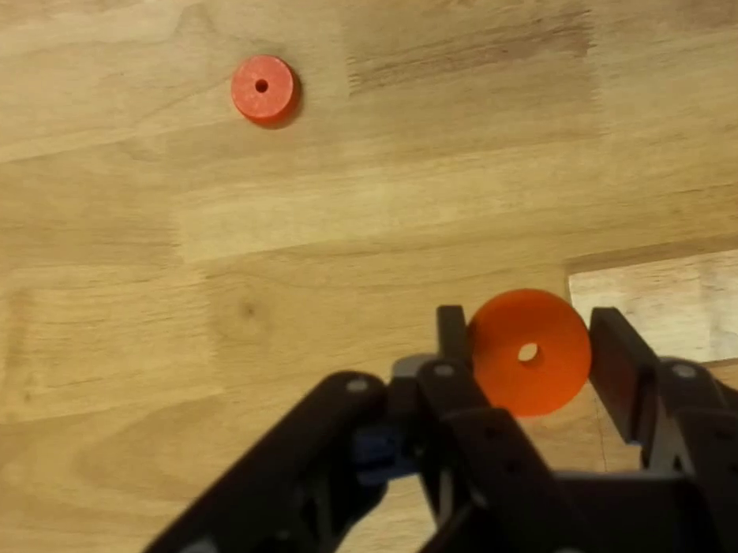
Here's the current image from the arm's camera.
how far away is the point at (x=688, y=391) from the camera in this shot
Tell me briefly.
11.2 centimeters.
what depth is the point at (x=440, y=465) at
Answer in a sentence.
I'd say 10.6 centimeters.
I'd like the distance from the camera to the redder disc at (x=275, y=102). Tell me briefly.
Maybe 32.3 centimeters.
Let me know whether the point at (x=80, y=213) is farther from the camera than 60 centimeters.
No
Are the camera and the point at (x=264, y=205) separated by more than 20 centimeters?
Yes
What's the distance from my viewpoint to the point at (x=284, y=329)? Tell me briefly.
32.8 centimeters.
